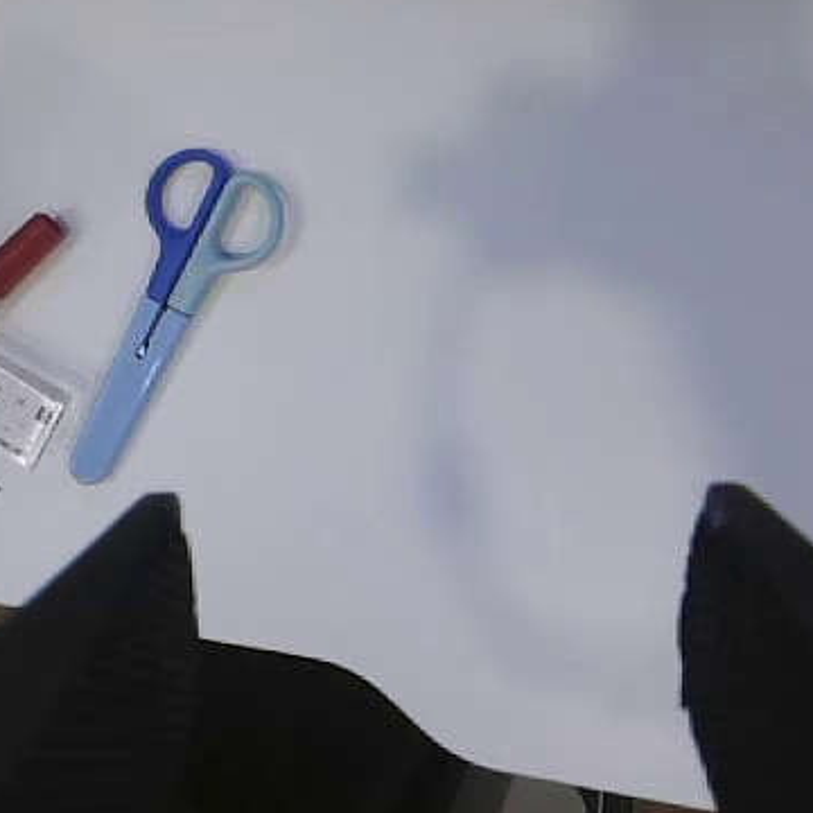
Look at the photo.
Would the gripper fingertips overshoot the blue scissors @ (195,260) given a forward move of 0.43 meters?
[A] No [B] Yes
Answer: [B] Yes
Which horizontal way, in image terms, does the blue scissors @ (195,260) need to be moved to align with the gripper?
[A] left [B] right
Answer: [B] right
